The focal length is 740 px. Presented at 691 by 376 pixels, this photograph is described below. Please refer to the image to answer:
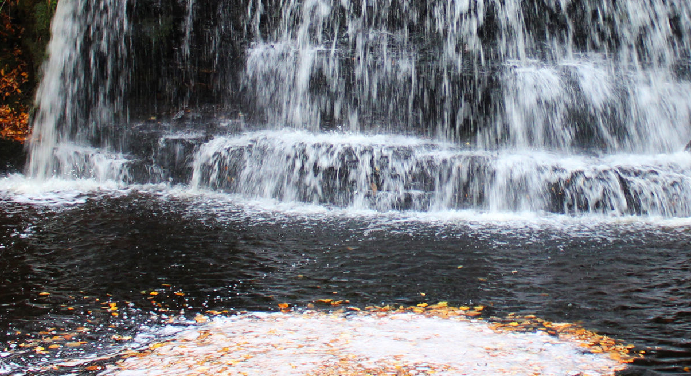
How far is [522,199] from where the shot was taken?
23.7ft

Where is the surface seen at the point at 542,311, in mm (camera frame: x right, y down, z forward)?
(1271, 790, 4709)

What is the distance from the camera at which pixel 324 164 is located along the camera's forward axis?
797cm

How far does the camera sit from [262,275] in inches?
224

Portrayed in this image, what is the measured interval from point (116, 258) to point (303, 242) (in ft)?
4.73

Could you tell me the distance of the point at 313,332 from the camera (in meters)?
4.54

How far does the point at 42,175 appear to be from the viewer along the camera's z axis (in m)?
9.49

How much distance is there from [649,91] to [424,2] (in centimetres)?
296

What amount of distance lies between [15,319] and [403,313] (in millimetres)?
2377

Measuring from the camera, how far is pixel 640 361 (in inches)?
152

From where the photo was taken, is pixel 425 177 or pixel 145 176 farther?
pixel 145 176

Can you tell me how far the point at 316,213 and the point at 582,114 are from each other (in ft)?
10.8

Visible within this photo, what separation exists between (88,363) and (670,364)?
306cm

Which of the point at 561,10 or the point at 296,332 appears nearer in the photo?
the point at 296,332

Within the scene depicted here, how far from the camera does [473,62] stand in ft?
28.5

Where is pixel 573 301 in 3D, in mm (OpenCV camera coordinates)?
(1519, 752, 4836)

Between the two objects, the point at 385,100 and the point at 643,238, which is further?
the point at 385,100

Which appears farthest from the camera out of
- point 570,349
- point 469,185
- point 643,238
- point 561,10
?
point 561,10

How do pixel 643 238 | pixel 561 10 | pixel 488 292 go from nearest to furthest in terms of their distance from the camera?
pixel 488 292, pixel 643 238, pixel 561 10

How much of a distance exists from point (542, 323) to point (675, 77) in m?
5.43

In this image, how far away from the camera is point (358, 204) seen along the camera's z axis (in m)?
7.66

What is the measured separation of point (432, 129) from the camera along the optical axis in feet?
28.5

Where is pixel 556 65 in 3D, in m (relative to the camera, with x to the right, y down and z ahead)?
(2.54, -1.47, 8.57)
